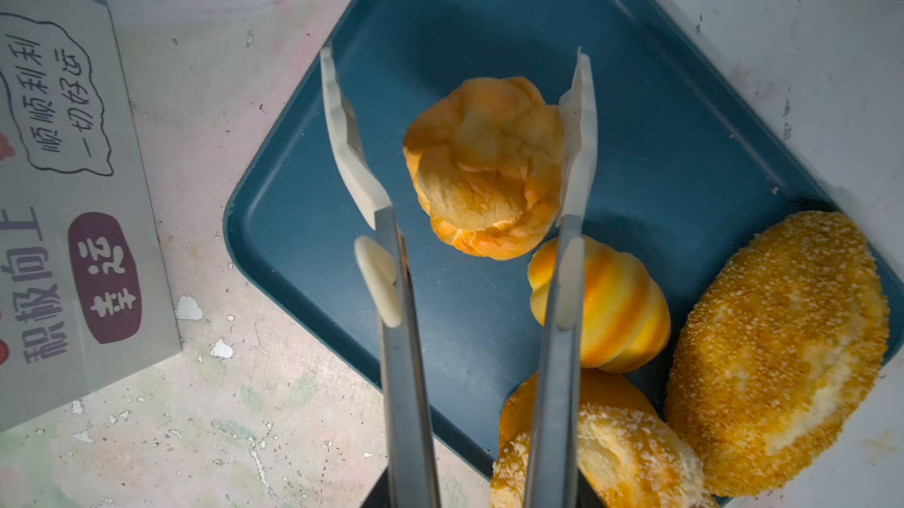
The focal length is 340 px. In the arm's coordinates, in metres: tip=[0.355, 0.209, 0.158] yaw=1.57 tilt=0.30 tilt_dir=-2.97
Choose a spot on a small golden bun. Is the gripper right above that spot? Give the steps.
Small golden bun: at (487, 164)
Spot straight below the gripper: (483, 329)
Offset right in the picture ≈ 0.003 m
Offset up in the picture ≈ 0.087 m
Picture right, in the arm's axes = (cos(yaw), sin(yaw)) = (cos(1.57), sin(1.57)) = (0.001, 1.000)
Picture up, in the arm's axes = (-sin(yaw), cos(yaw)) = (-1.000, 0.001)
Move = offset right × picture right + offset up × picture up = 0.003 × (0.001, 1.000) + 0.087 × (-1.000, 0.001) = (-0.087, 0.003) m
New position = tip + move = (0.355, 0.209) + (-0.087, 0.003) = (0.268, 0.212) m
Length of the move = √((-0.087)² + 0.003²) = 0.087 m
Lined up (within 0.02 m)? 0.087 ≥ 0.02, so no
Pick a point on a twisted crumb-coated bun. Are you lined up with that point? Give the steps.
Twisted crumb-coated bun: at (626, 480)
Spot straight below the gripper: (483, 329)
Offset right in the picture ≈ 0.068 m
Offset up in the picture ≈ -0.044 m
Picture right, in the arm's axes = (cos(yaw), sin(yaw)) = (cos(1.57), sin(1.57)) = (0.001, 1.000)
Picture up, in the arm's axes = (-sin(yaw), cos(yaw)) = (-1.000, 0.001)
Move = offset right × picture right + offset up × picture up = 0.068 × (0.001, 1.000) + (-0.044) × (-1.000, 0.001) = (0.044, 0.068) m
New position = tip + move = (0.355, 0.209) + (0.044, 0.068) = (0.399, 0.277) m
Length of the move = √(0.044² + 0.068²) = 0.081 m
Lined up (within 0.02 m)? 0.081 ≥ 0.02, so no
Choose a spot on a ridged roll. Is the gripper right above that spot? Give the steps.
Ridged roll: at (610, 305)
Spot straight below the gripper: (483, 329)
Offset right in the picture ≈ 0.066 m
Offset up in the picture ≈ 0.027 m
Picture right, in the arm's axes = (cos(yaw), sin(yaw)) = (cos(1.57), sin(1.57)) = (0.001, 1.000)
Picture up, in the arm's axes = (-sin(yaw), cos(yaw)) = (-1.000, 0.001)
Move = offset right × picture right + offset up × picture up = 0.066 × (0.001, 1.000) + 0.027 × (-1.000, 0.001) = (-0.027, 0.066) m
New position = tip + move = (0.355, 0.209) + (-0.027, 0.066) = (0.328, 0.275) m
Length of the move = √((-0.027)² + 0.066²) = 0.071 m
Lined up (within 0.02 m)? 0.071 ≥ 0.02, so no
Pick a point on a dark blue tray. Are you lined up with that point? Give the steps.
Dark blue tray: at (456, 24)
Spot straight below the gripper: (483, 329)
Offset right in the picture ≈ -0.017 m
Offset up in the picture ≈ 0.171 m
Picture right, in the arm's axes = (cos(yaw), sin(yaw)) = (cos(1.57), sin(1.57)) = (0.001, 1.000)
Picture up, in the arm's axes = (-sin(yaw), cos(yaw)) = (-1.000, 0.001)
Move = offset right × picture right + offset up × picture up = -0.017 × (0.001, 1.000) + 0.171 × (-1.000, 0.001) = (-0.171, -0.017) m
New position = tip + move = (0.355, 0.209) + (-0.171, -0.017) = (0.184, 0.192) m
Length of the move = √((-0.171)² + (-0.017)²) = 0.172 m
Lined up (within 0.02 m)? 0.172 ≥ 0.02, so no
